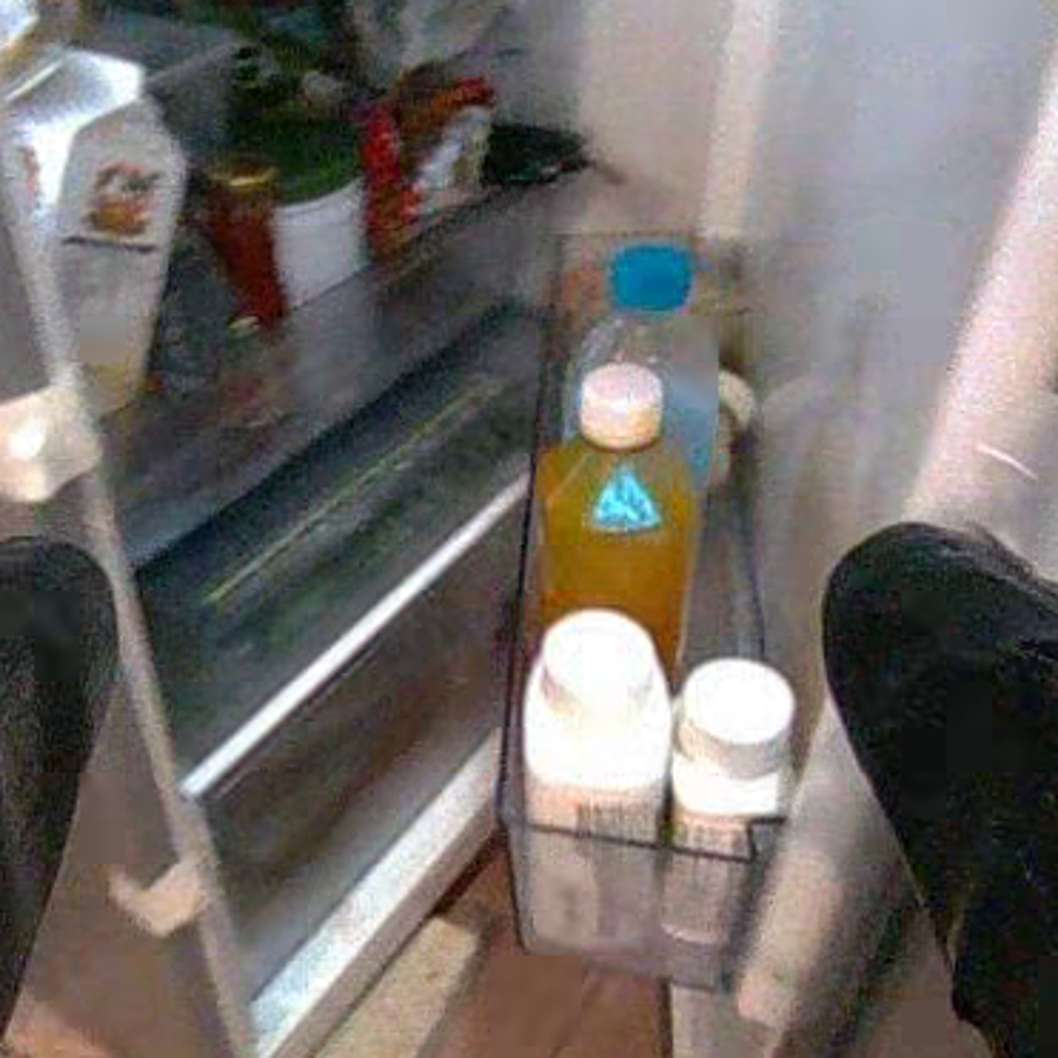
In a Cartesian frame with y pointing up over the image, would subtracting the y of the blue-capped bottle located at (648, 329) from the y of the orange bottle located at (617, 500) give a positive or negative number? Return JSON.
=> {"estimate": "negative"}
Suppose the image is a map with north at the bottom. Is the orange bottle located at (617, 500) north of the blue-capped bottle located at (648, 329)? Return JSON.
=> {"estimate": "yes"}
